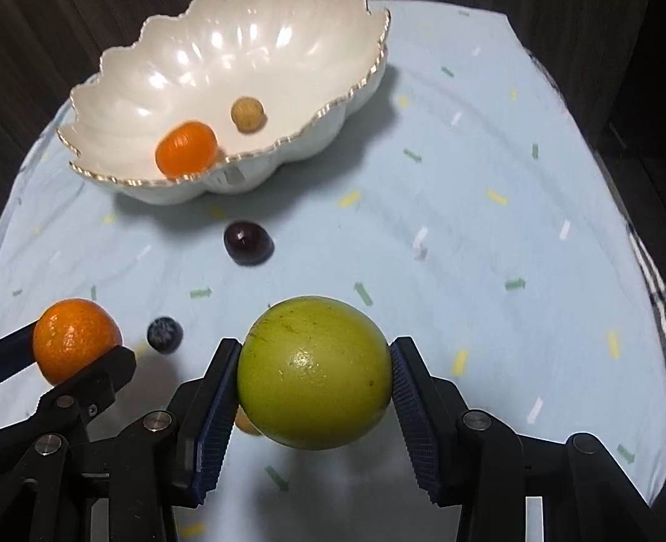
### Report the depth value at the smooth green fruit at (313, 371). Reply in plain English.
The distance from the camera to the smooth green fruit at (313, 371) is 9.7 cm.

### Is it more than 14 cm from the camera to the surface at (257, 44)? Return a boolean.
True

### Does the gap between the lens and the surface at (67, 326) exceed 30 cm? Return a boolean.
False

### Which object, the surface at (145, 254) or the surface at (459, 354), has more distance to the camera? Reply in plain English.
Of the surface at (145, 254) and the surface at (459, 354), the one sitting further away is the surface at (145, 254).

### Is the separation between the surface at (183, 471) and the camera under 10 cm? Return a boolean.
True

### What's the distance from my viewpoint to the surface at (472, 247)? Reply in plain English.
In camera coordinates, the surface at (472, 247) has a depth of 22.0 cm.

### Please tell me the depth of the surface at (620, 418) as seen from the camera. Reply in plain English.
Measured from the camera, the surface at (620, 418) is 15.7 cm away.

